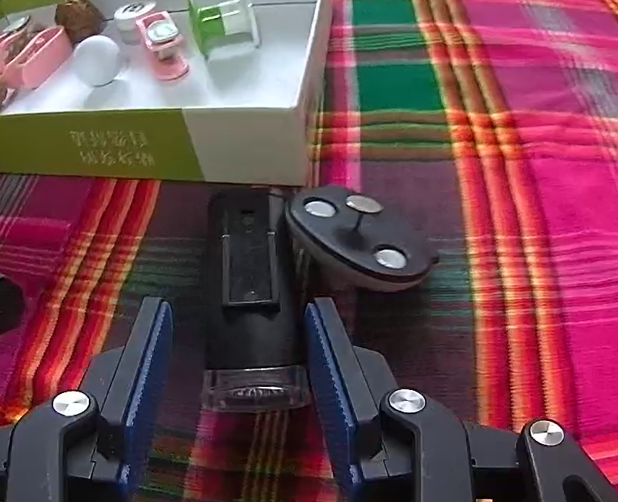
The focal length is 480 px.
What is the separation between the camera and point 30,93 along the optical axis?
22.5 cm

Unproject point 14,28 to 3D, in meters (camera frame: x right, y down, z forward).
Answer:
(-0.188, -0.142, 0.240)

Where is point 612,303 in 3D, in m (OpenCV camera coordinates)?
(0.100, 0.020, 0.132)

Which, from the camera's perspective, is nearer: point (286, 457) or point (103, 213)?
point (286, 457)

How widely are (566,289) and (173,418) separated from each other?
125 mm

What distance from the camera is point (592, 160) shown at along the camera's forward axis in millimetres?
167

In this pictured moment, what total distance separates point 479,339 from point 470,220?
0.142ft

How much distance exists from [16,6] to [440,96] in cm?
29.0

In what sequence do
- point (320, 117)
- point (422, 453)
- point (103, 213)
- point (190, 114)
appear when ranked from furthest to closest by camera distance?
point (320, 117)
point (103, 213)
point (190, 114)
point (422, 453)

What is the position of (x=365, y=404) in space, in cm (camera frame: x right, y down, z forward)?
(1.1, 2.8, 8.3)

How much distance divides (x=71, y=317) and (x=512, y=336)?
0.140 metres

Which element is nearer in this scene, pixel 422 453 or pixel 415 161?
pixel 422 453

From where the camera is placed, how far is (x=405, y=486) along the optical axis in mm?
73

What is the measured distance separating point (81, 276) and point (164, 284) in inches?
1.28

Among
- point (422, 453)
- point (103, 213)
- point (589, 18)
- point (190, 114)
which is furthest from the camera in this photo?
point (589, 18)

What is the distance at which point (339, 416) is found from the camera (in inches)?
3.33

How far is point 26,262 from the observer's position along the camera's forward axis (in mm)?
159

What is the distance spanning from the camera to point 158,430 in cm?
12.2

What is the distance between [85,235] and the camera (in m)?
0.165

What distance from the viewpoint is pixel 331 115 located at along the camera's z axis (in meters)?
0.192

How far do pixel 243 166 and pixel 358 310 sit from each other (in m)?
0.065

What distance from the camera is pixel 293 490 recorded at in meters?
0.112
